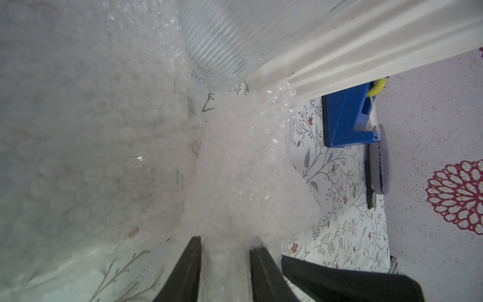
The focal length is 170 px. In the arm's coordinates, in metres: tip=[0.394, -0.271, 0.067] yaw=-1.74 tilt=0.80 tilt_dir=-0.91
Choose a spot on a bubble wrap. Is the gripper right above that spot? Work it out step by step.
Bubble wrap: pixel (98, 135)
Where the gripper would land: (231, 244)
Error right in the image ≈ -0.065 m
Error up in the image ≈ 0.060 m
Image right, in the arm's axes = (cos(yaw), sin(yaw)) = (cos(-1.74), sin(-1.74)) = (-0.168, -0.986)
Image up, in the arm's axes = (-sin(yaw), cos(yaw)) = (0.986, -0.168)
Move = error right * image right + error up * image up = -0.065 * (-0.168, -0.986) + 0.060 * (0.986, -0.168) = (0.070, 0.054) m
New position = tip + move = (0.394, -0.271) + (0.070, 0.054) = (0.464, -0.217) m
Length of the move = sqrt(0.070^2 + 0.054^2) = 0.088 m
Lined up (within 0.02 m)? 0.088 >= 0.02, so no
